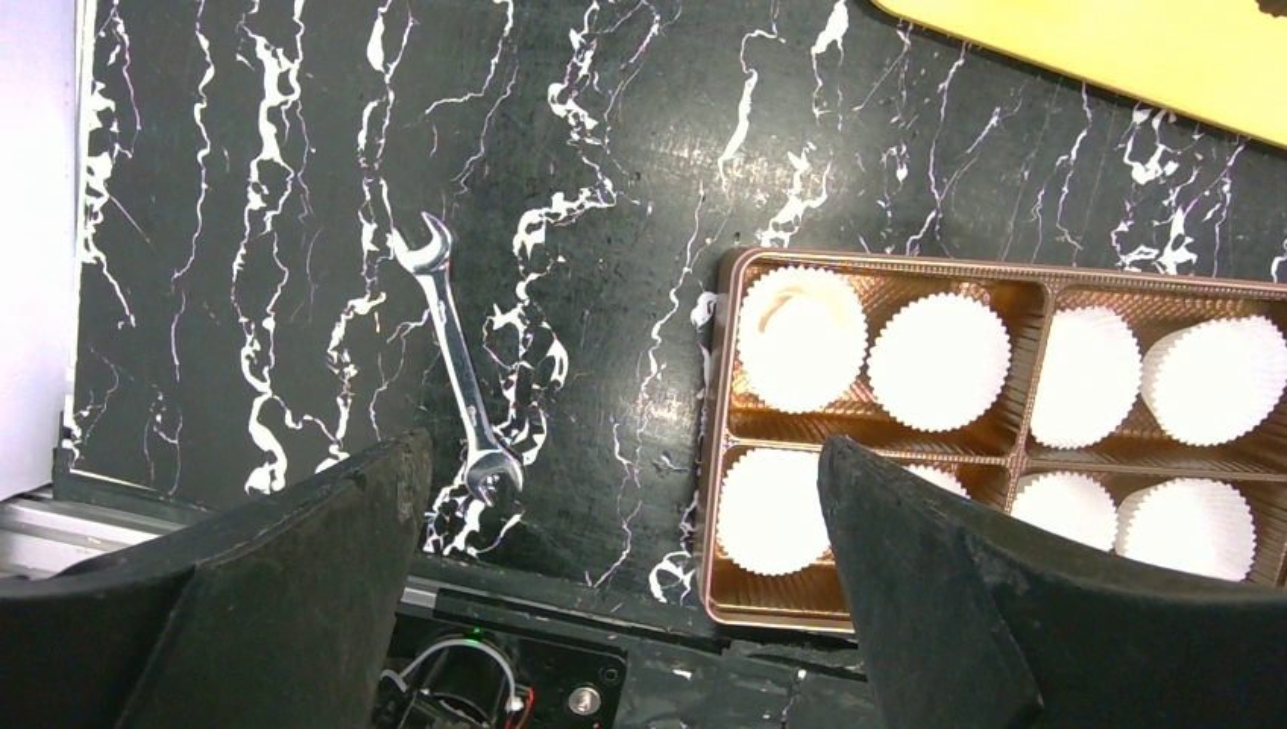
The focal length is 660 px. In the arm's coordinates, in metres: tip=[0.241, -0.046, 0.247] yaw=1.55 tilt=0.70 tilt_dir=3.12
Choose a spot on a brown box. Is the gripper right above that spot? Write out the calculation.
Brown box: pixel (990, 451)
Where the gripper would land: (623, 330)
Offset right in the image ≈ 0.194 m
Offset up in the image ≈ -0.058 m
Image right, in the arm's axes = (cos(yaw), sin(yaw)) = (cos(1.55), sin(1.55)) = (0.021, 1.000)
Image up, in the arm's axes = (-sin(yaw), cos(yaw)) = (-1.000, 0.021)
Move = offset right * image right + offset up * image up = 0.194 * (0.021, 1.000) + (-0.058) * (-1.000, 0.021) = (0.062, 0.193) m
New position = tip + move = (0.241, -0.046) + (0.062, 0.193) = (0.303, 0.147) m
Length of the move = sqrt(0.062^2 + 0.193^2) = 0.203 m
Lined up (within 0.02 m)? 0.203 >= 0.02, so no
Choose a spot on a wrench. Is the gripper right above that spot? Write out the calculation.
Wrench: pixel (427, 261)
Where the gripper would land: (623, 330)
Offset right in the image ≈ -0.112 m
Offset up in the image ≈ 0.039 m
Image right, in the arm's axes = (cos(yaw), sin(yaw)) = (cos(1.55), sin(1.55)) = (0.021, 1.000)
Image up, in the arm's axes = (-sin(yaw), cos(yaw)) = (-1.000, 0.021)
Move = offset right * image right + offset up * image up = -0.112 * (0.021, 1.000) + 0.039 * (-1.000, 0.021) = (-0.041, -0.111) m
New position = tip + move = (0.241, -0.046) + (-0.041, -0.111) = (0.200, -0.157) m
Length of the move = sqrt((-0.041)^2 + (-0.111)^2) = 0.118 m
Lined up (within 0.02 m)? 0.118 >= 0.02, so no
